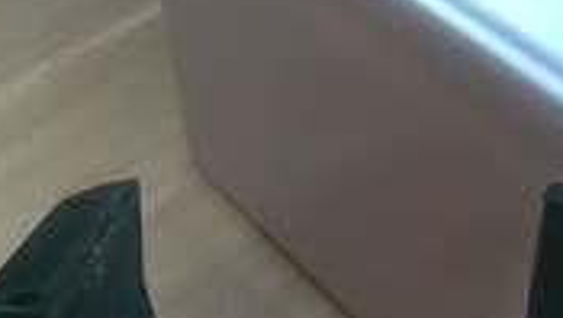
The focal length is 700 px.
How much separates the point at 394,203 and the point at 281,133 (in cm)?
4.1

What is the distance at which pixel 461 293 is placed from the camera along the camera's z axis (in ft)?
0.56

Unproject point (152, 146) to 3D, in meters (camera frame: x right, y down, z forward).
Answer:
(-0.049, -0.005, 0.269)

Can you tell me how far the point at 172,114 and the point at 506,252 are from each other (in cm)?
16.4

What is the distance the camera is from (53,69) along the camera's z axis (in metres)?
0.29

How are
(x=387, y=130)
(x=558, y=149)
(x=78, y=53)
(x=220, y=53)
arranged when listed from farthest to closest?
(x=78, y=53), (x=220, y=53), (x=387, y=130), (x=558, y=149)

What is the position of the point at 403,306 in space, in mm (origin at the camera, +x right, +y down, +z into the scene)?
(35, 42, 197)

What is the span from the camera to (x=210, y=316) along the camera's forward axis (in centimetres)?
22.4

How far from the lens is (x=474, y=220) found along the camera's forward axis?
151mm

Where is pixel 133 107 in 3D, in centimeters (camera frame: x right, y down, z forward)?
(-5.9, -2.0, 28.1)

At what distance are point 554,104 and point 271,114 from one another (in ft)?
0.30

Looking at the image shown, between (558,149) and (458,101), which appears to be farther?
(458,101)

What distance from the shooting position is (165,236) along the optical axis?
243mm

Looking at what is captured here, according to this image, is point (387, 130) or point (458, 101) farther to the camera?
point (387, 130)

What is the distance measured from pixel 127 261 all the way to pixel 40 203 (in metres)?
0.17

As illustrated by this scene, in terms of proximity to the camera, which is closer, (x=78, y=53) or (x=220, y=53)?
(x=220, y=53)

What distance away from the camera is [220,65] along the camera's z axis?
0.665 ft

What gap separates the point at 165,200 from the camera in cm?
25.3

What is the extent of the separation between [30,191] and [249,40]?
0.12 metres

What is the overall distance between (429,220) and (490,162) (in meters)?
0.04

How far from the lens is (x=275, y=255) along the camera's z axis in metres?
0.24

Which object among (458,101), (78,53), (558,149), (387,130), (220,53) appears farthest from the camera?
(78,53)

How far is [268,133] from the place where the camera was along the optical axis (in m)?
0.20
